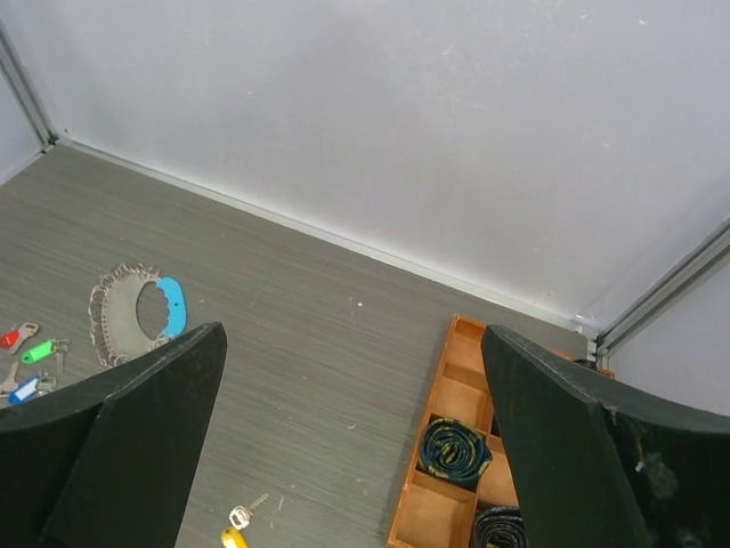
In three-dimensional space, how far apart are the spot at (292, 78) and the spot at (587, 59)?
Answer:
~391 millimeters
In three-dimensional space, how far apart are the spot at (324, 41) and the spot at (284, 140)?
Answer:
~189 millimeters
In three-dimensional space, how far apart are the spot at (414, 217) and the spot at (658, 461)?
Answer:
~723 millimeters
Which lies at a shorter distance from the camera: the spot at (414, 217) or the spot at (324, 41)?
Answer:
The spot at (324, 41)
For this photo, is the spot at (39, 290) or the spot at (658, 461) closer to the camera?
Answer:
The spot at (658, 461)
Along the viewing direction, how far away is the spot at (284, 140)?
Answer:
~746 millimeters
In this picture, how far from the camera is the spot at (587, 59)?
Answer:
~506 millimeters
